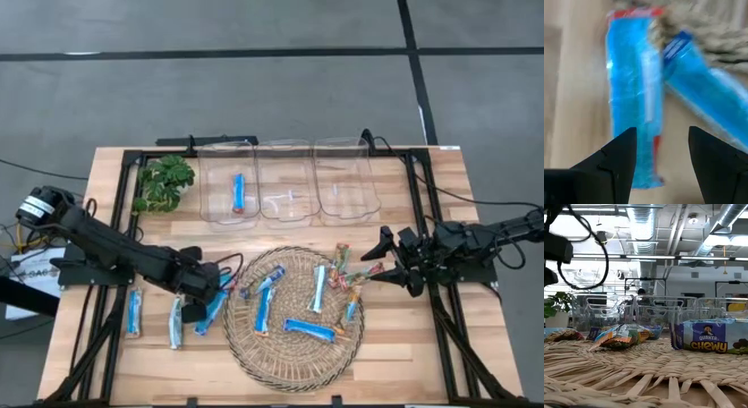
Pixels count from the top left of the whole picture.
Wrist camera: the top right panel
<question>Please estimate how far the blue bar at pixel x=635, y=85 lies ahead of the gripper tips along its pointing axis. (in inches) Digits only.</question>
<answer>0.9</answer>
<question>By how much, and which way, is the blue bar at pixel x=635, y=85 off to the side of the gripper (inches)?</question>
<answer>left 0.7</answer>
